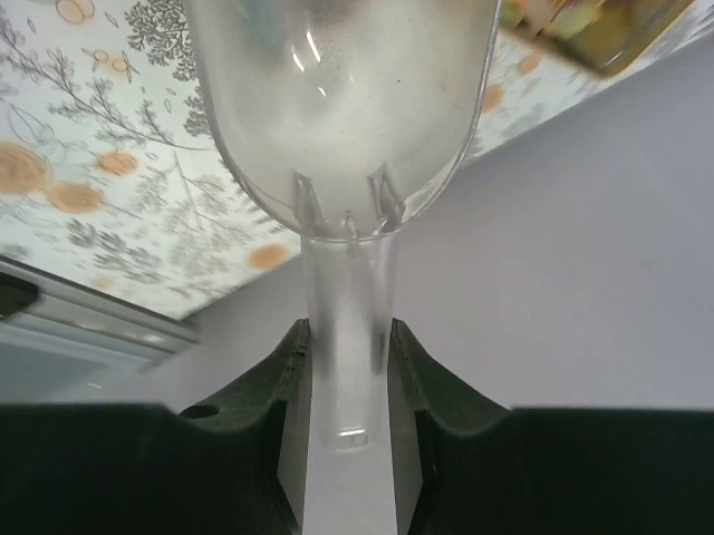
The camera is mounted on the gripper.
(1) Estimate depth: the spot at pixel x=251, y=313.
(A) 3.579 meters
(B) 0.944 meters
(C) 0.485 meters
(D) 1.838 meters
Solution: C
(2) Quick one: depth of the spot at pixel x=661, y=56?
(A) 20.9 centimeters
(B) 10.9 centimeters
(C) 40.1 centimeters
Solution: C
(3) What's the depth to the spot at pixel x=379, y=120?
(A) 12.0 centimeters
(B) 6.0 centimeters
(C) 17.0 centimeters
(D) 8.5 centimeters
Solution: D
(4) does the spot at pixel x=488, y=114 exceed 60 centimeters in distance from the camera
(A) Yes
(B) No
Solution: B
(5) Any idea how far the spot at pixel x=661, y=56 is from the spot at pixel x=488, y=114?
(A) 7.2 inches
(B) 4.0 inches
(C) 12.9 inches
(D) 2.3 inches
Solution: A
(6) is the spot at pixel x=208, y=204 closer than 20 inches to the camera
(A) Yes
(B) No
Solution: A
